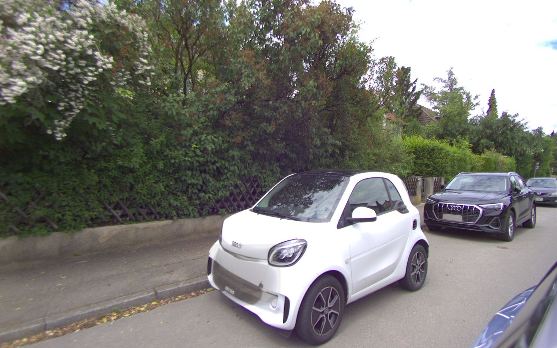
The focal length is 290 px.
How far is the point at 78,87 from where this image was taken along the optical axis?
147 inches

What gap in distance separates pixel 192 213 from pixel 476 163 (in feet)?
56.8

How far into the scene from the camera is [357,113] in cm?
917

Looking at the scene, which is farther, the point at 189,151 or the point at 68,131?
the point at 189,151

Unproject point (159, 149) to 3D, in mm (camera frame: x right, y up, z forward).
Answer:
(-2100, 372, 5247)

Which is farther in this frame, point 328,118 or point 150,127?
point 328,118

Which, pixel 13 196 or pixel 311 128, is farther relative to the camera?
pixel 311 128

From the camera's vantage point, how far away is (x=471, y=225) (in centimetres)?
662

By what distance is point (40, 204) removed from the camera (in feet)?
13.8

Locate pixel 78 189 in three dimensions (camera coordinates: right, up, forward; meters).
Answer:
(-3.03, -0.28, 4.44)

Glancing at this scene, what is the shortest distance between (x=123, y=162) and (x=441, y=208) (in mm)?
7127

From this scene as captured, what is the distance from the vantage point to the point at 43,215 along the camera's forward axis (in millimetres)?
4120

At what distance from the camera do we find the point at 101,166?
4.71 m

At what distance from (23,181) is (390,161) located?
11.8 metres

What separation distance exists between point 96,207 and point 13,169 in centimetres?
116

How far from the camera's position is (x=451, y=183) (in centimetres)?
833

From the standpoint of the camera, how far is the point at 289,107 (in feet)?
20.8

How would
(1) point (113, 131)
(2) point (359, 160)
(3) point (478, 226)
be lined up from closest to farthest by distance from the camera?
(1) point (113, 131), (3) point (478, 226), (2) point (359, 160)

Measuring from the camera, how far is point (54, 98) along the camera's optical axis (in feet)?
11.8

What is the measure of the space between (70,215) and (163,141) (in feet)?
5.94

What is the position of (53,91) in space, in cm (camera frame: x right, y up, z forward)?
(-279, 96, 363)

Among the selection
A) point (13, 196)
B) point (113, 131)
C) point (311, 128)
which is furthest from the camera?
point (311, 128)

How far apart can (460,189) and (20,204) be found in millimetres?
8994
